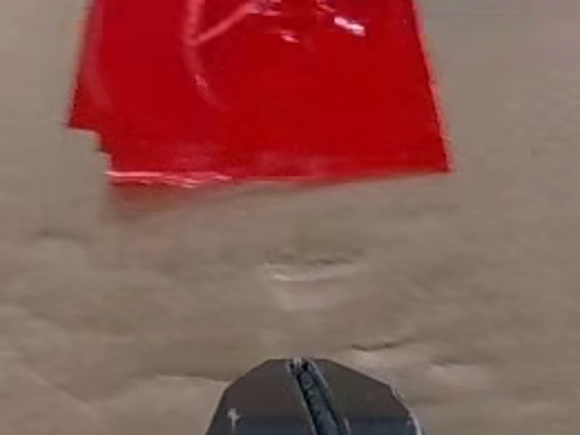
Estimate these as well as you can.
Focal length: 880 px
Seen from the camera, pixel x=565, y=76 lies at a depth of 125 mm.
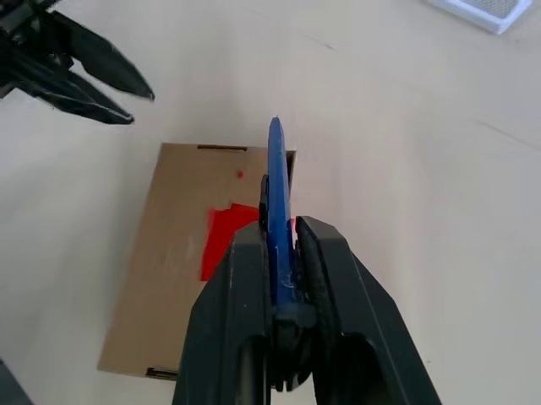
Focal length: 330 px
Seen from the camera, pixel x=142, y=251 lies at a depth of 202 mm.
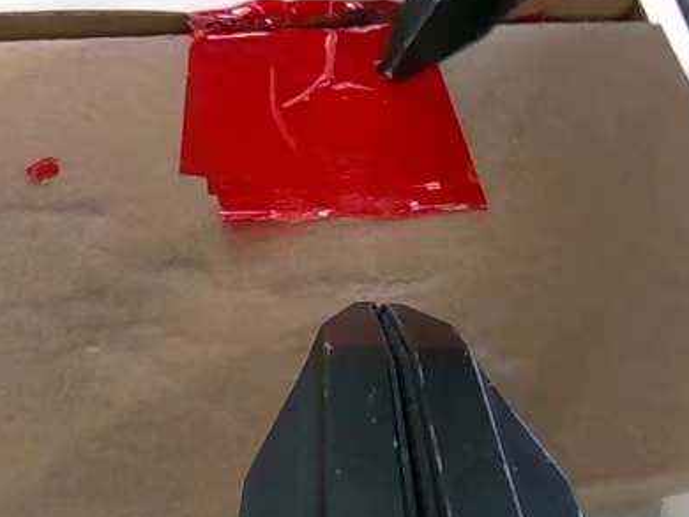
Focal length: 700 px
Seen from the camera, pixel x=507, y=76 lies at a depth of 130 mm.
